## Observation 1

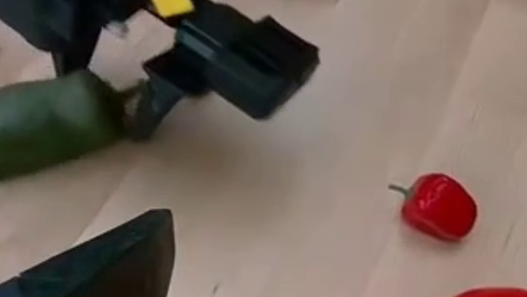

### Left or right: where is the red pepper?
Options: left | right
right

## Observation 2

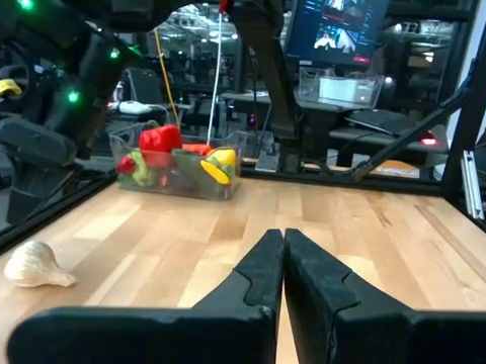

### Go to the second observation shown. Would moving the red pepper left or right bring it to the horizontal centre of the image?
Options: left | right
right

